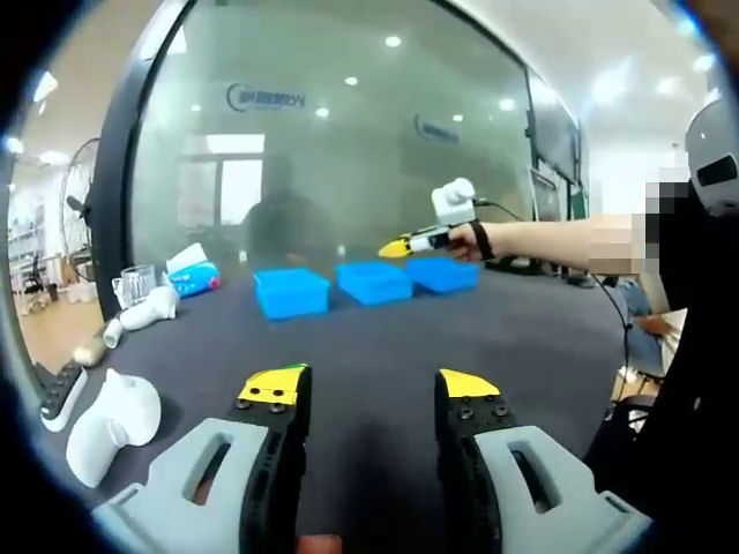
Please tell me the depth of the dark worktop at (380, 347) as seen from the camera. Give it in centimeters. 30.2 centimeters
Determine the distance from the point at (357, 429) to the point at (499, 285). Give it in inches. 22.4 inches
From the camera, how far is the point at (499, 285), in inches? 23.9 inches
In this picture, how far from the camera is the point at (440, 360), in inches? 10.6 inches
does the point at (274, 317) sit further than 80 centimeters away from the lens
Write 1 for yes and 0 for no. 0
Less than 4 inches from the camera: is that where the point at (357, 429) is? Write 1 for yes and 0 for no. 0
